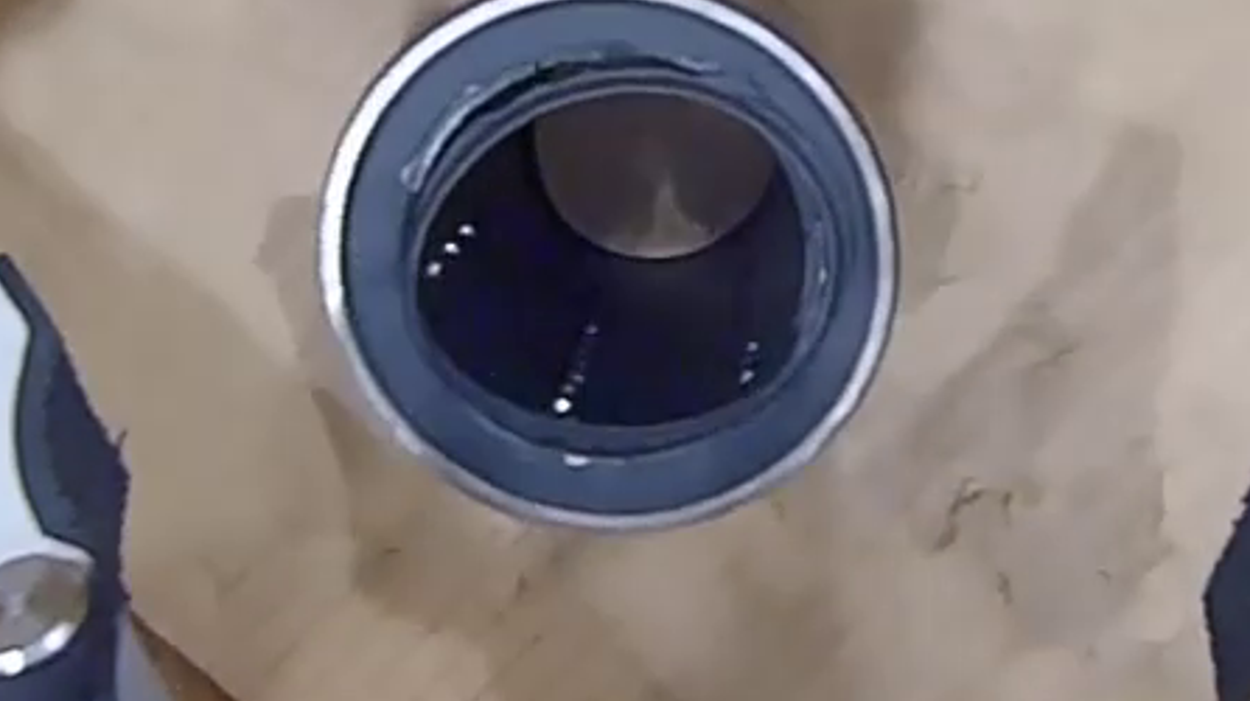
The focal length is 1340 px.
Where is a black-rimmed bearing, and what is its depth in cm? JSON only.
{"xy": [598, 225], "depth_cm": 18.2}
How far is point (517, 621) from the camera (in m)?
0.20
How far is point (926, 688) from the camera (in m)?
0.20
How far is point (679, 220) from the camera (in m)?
0.18
